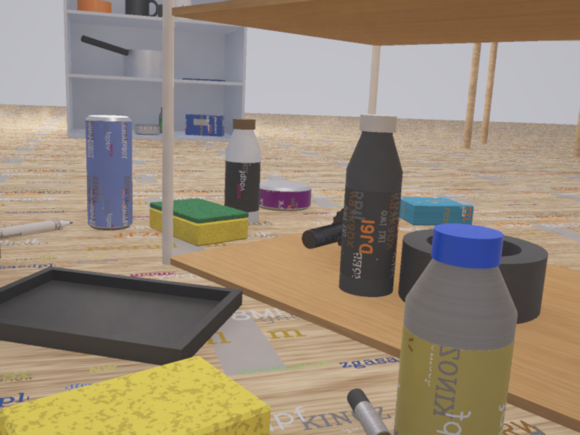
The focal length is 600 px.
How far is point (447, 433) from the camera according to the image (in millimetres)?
260

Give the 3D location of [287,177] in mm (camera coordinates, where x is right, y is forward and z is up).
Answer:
(-5, 1248, 84)

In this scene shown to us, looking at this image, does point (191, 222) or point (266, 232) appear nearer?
point (191, 222)

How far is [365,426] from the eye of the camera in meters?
0.30

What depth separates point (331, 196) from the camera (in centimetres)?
103.0

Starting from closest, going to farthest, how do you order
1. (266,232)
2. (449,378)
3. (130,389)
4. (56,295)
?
1. (449,378)
2. (130,389)
3. (56,295)
4. (266,232)

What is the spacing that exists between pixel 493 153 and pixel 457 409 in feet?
6.47

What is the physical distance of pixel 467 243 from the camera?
252 millimetres

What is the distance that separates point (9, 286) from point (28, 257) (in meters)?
0.13

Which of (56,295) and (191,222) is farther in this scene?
(191,222)

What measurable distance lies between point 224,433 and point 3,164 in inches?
44.81

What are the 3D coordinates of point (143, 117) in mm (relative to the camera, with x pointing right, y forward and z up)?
(-558, 2282, 383)

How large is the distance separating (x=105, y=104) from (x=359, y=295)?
6.386 feet

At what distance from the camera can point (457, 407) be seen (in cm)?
25.6

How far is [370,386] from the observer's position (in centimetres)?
35.9

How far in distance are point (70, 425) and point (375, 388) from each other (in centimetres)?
17.5

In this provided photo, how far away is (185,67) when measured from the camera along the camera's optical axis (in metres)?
2.29

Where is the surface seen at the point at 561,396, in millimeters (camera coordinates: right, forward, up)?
(156, 342, -103)

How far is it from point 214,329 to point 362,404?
14.3 cm

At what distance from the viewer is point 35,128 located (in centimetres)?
225.2

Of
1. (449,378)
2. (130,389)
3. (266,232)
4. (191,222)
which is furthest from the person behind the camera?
(266,232)

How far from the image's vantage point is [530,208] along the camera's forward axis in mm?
1006
